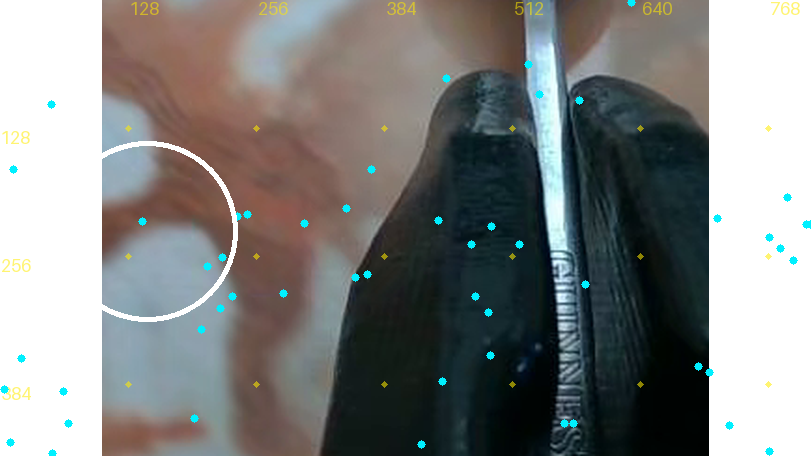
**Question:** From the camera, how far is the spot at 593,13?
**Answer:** 12.5 centimeters

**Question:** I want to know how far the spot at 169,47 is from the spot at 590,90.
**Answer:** 7.5 centimeters

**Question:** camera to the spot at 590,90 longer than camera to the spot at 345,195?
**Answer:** nope

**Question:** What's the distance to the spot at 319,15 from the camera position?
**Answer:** 13.2 centimeters

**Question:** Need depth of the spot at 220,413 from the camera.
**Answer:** 10.4 centimeters

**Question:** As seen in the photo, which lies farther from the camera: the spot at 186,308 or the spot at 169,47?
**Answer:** the spot at 169,47

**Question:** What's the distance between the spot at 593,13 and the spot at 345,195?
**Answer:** 5.2 centimeters

